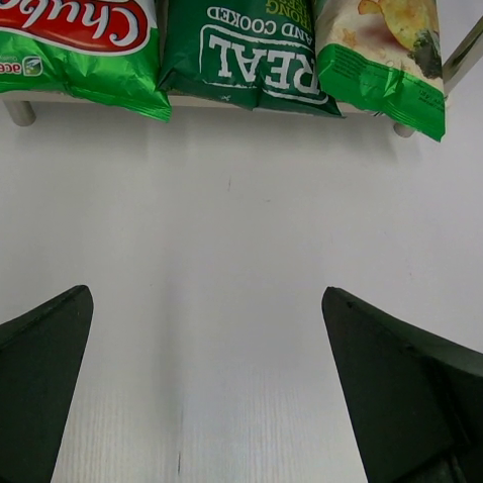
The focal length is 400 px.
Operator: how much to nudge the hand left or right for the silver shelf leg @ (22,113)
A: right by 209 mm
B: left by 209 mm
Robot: B: left by 209 mm
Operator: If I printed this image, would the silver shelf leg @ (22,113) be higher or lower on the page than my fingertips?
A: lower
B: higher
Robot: B: higher
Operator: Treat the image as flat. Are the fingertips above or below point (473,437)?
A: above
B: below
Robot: A: above
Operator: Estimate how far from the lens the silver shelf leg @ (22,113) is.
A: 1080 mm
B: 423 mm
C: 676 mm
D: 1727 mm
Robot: B: 423 mm
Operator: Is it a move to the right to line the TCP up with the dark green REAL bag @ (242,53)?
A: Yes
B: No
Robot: A: Yes
